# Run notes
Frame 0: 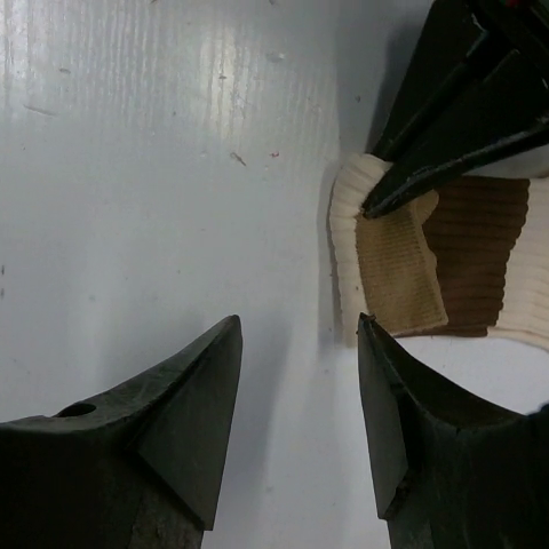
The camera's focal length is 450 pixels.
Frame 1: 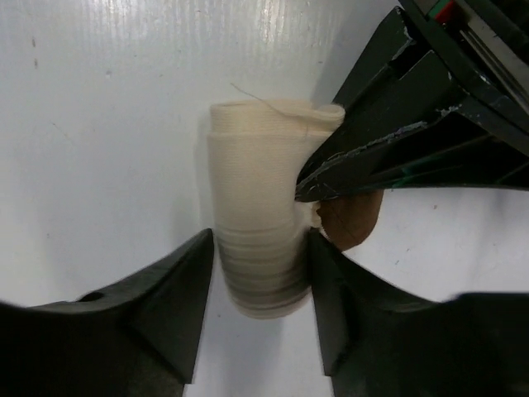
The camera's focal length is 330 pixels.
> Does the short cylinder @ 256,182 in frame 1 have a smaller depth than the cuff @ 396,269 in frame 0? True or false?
true
